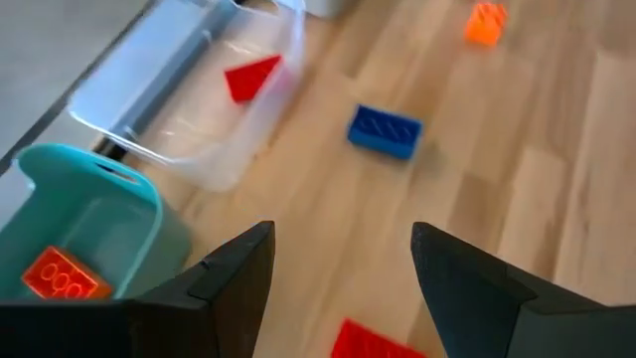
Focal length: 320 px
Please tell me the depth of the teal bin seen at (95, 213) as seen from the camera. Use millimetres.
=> ~299 mm
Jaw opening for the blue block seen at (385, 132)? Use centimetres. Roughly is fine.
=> ~4 cm
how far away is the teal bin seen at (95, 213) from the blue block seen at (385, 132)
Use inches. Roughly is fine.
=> ~11 in
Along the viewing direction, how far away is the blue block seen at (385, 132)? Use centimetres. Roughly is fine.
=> ~29 cm
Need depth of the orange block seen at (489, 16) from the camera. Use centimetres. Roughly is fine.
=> ~34 cm
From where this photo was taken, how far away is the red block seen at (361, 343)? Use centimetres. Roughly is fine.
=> ~24 cm
